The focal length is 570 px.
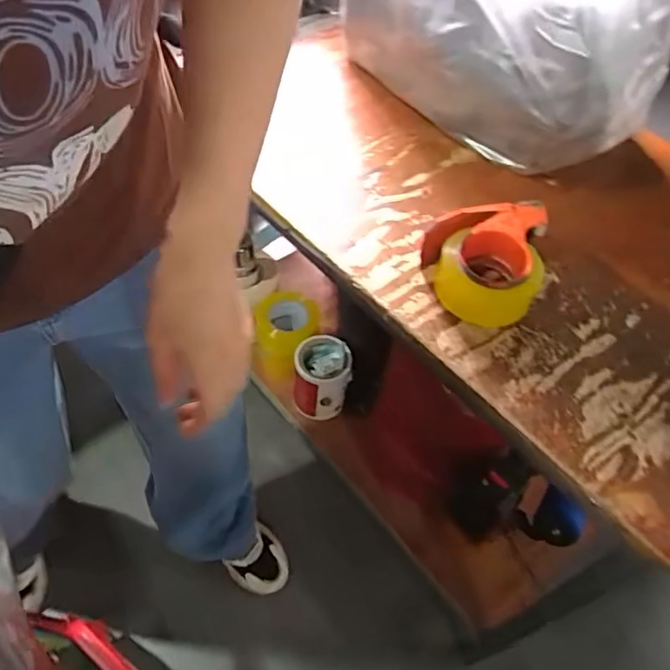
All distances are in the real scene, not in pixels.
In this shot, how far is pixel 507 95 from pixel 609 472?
1.630ft

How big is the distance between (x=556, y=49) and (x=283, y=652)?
3.472ft

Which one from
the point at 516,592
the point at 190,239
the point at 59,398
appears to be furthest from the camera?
the point at 516,592

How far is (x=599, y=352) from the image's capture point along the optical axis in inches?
25.26

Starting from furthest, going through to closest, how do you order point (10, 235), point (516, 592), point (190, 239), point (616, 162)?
point (516, 592)
point (616, 162)
point (190, 239)
point (10, 235)

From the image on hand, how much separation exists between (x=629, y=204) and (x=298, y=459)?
2.519 ft

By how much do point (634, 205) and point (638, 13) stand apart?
9.84 inches

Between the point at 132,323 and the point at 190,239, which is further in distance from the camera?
the point at 132,323

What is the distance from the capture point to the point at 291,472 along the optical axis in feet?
3.90

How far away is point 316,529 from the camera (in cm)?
112.9

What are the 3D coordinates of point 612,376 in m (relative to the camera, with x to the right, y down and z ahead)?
(0.303, 0.045, 0.623)

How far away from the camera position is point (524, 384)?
60.6 centimetres

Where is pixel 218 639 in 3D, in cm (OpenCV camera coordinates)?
(-21.5, 56.4, 105.4)

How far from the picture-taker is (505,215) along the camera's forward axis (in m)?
0.68

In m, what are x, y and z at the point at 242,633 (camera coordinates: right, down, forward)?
(-0.173, 0.557, 1.061)

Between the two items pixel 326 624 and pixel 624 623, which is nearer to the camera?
pixel 624 623

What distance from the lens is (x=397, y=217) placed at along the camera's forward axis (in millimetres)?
746

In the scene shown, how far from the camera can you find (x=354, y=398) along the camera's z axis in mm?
1099

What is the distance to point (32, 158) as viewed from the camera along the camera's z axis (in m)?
0.23

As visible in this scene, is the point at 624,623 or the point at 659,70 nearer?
the point at 659,70

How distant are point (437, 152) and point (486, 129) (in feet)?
0.25

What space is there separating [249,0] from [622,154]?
733 millimetres

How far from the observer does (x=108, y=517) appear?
3.642ft
